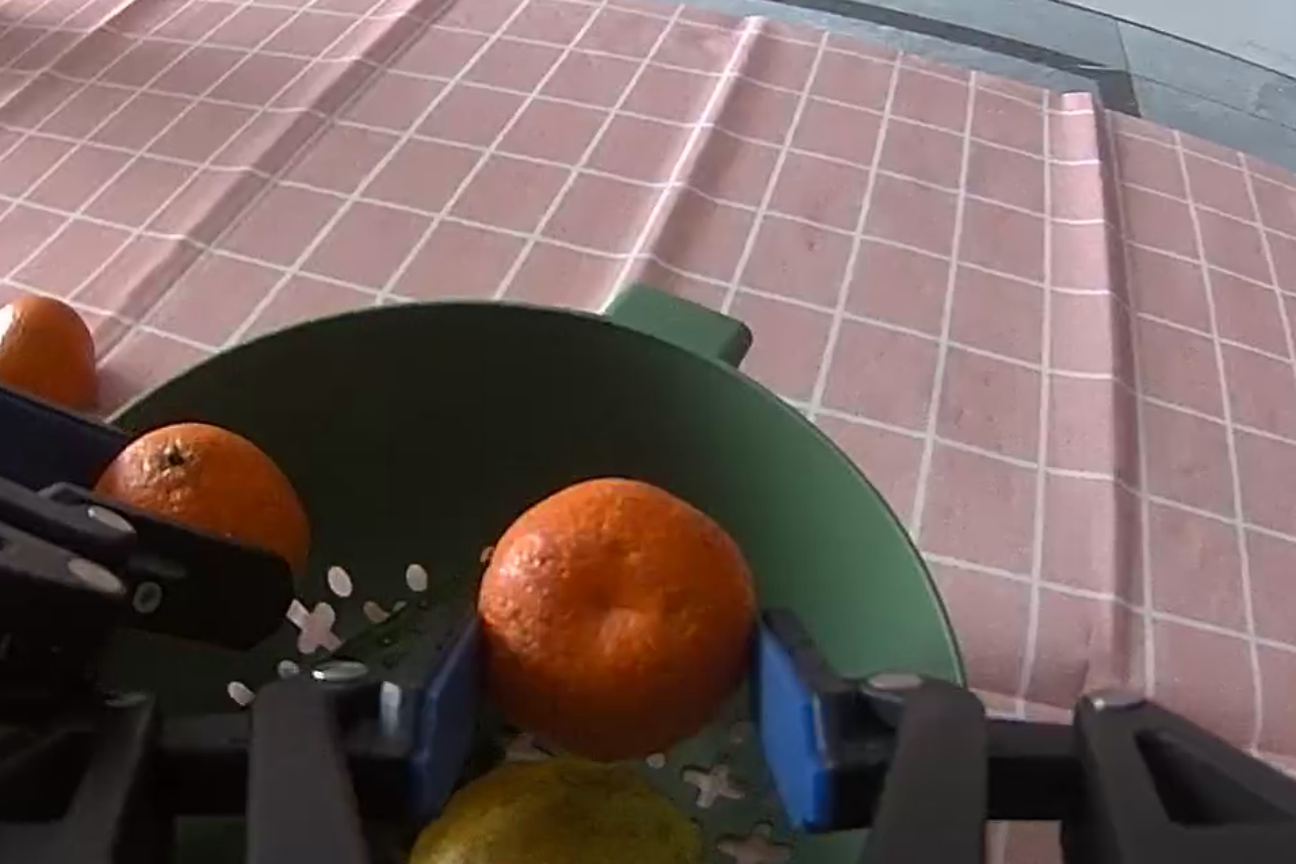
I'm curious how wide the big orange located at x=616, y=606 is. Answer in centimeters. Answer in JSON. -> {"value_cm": 3.8}
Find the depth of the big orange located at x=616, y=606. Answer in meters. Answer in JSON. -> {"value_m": 0.131}
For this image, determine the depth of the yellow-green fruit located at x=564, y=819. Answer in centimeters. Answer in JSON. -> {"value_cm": 17.2}
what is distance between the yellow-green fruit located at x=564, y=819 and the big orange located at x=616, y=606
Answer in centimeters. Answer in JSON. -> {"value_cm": 6.4}
